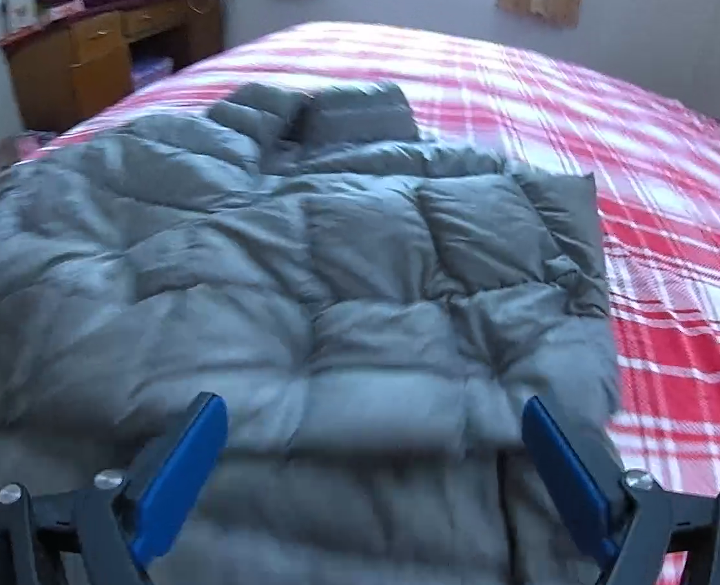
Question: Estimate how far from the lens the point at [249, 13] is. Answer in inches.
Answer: 71.8 inches

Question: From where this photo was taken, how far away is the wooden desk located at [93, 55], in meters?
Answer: 1.119 meters

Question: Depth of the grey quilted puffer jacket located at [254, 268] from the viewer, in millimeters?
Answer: 205 millimeters

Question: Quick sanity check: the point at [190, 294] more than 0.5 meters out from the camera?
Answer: No

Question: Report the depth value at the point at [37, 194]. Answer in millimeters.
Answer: 222 millimeters

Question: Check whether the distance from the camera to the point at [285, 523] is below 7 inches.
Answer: Yes

